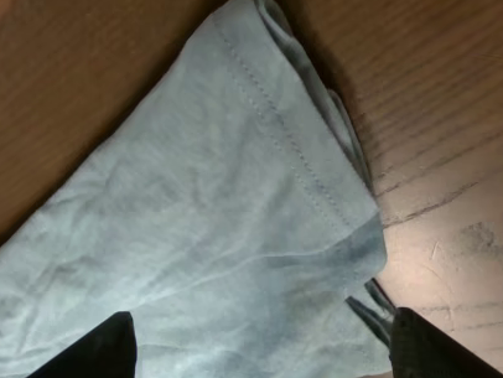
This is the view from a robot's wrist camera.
Query: how far do the fingers have to go forward to get to the cloth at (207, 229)
Use inches. No need to be exact.
Result: About 4 inches.
Query: What lateral offset separates the cloth from the gripper's fingertips (inches)? No need to be exact.
Result: 1 inch to the left.
